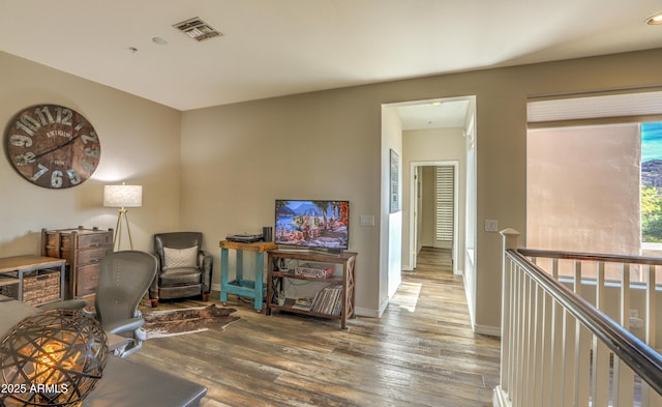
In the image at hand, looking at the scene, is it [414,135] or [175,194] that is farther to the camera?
[414,135]

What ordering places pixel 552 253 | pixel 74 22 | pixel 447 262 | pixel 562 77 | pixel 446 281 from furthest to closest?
pixel 447 262, pixel 446 281, pixel 562 77, pixel 74 22, pixel 552 253

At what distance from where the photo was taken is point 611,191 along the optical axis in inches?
118

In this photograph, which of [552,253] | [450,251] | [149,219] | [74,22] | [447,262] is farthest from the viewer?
[450,251]

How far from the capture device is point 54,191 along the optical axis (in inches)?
127

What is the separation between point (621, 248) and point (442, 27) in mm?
2839

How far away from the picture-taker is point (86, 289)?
3.11 metres

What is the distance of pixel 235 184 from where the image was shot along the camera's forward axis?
4.30 meters

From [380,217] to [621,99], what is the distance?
257 cm

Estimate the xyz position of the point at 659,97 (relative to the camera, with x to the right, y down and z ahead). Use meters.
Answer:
(3.07, -0.99, 2.74)

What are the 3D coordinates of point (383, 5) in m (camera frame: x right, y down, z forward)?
(0.37, -1.41, 2.09)

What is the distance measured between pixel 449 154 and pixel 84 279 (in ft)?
18.5

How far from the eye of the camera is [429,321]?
3369mm

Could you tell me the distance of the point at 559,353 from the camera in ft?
6.28

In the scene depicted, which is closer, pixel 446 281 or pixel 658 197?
pixel 658 197

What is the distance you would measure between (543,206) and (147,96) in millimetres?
5150

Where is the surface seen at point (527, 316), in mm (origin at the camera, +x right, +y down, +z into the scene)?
(1086, 625, 1625)

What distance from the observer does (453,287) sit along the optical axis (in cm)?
472

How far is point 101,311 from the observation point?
1899 millimetres

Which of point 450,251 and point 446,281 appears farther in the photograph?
point 450,251

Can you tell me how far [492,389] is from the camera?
7.00 feet

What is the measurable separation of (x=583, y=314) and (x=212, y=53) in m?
3.24

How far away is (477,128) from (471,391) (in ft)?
8.00
